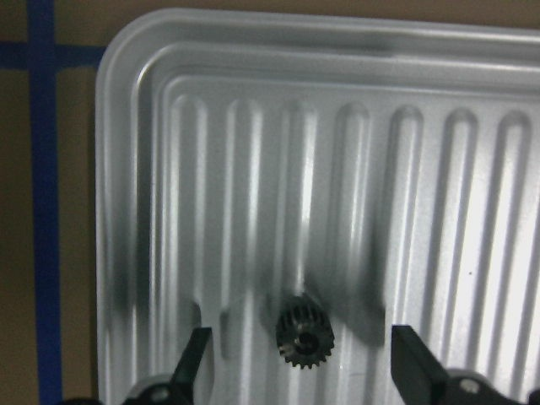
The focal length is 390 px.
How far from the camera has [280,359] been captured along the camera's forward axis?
15.9 cm

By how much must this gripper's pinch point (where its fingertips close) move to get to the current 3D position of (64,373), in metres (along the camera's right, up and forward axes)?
(-0.098, -0.013, 0.002)

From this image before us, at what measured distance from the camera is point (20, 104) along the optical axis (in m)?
0.146

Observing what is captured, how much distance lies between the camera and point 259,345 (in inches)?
6.21

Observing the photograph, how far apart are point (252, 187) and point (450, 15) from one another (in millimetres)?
96

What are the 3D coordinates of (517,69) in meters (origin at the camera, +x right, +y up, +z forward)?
(0.090, 0.049, 0.143)

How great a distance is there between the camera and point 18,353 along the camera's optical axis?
0.160 m

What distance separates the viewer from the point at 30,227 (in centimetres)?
15.3

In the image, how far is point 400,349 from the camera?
139 mm

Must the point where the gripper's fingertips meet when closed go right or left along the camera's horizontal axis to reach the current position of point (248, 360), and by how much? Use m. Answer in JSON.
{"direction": "left", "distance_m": 0.021}

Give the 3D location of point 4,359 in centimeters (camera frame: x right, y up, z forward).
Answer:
(-11.0, -6.5, 16.1)

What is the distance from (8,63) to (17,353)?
115mm

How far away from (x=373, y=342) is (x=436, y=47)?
0.379 ft

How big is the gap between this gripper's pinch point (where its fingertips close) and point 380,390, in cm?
3.9

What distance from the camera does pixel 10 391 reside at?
0.163 m

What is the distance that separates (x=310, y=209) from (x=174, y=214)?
0.052 m

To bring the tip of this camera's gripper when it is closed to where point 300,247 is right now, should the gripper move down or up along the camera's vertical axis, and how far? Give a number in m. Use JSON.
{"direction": "up", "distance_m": 0.040}

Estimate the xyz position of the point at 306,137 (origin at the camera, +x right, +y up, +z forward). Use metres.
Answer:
(0.013, 0.024, 0.147)

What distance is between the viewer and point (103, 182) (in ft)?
0.482

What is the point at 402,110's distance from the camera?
14.6 cm

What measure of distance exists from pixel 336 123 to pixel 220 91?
44 mm

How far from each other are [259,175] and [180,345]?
75 millimetres
